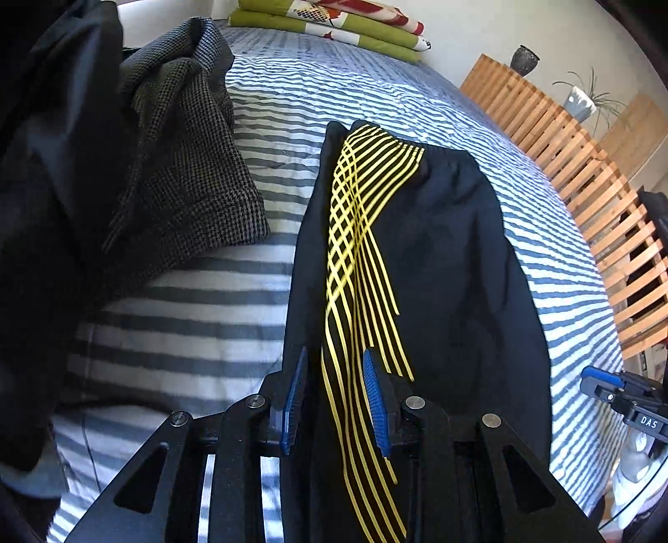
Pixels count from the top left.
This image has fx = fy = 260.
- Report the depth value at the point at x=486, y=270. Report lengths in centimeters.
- 23.6 cm
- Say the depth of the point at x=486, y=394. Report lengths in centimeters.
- 17.8 cm
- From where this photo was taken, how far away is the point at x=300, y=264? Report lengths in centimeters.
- 17.9 cm
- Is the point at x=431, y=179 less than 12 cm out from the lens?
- no
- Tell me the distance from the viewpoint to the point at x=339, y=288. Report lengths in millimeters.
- 176 mm
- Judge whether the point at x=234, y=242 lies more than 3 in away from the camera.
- yes
